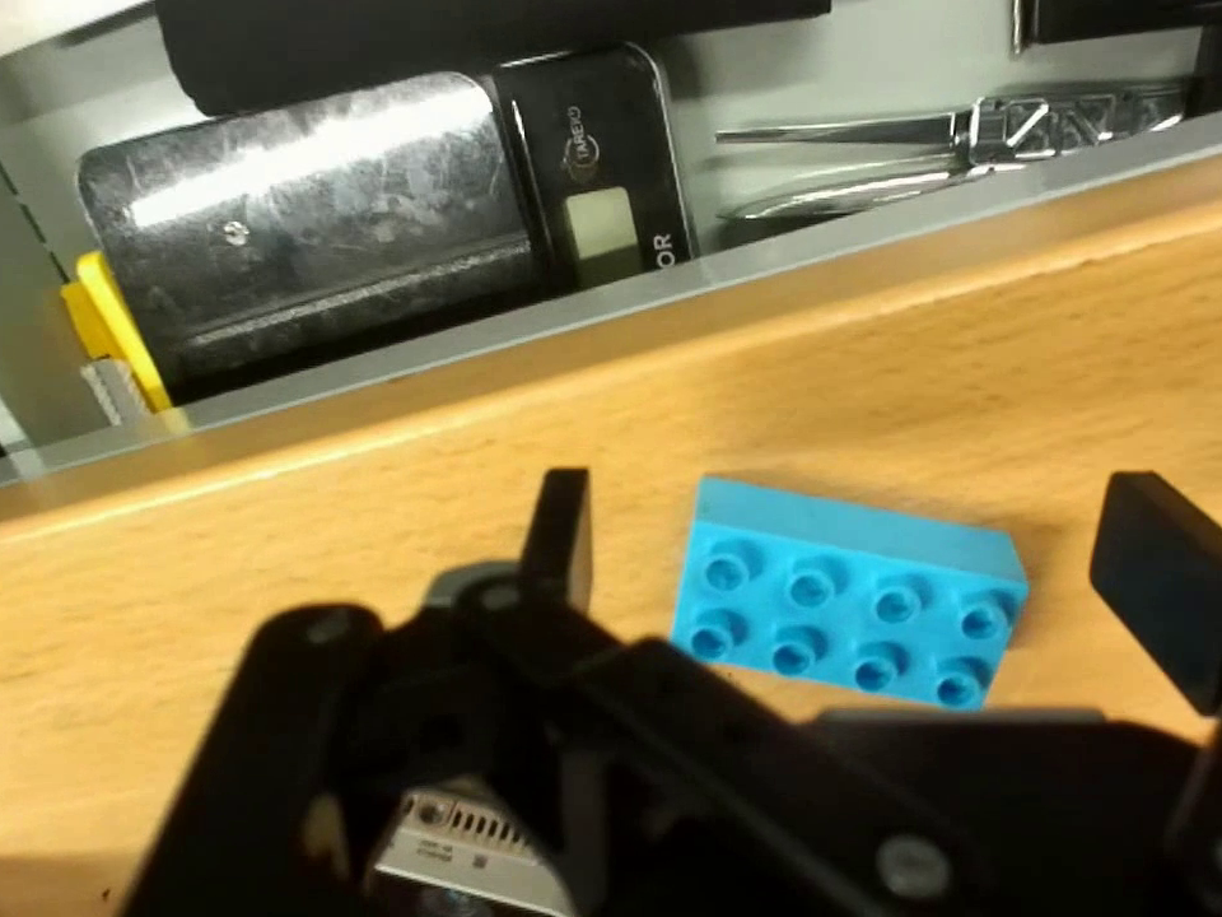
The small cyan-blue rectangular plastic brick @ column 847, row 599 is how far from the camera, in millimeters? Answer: 191 millimeters
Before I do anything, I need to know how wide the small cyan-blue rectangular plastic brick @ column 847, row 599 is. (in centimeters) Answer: 3.8 centimeters
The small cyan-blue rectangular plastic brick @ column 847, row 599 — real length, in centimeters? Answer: 6.8 centimeters
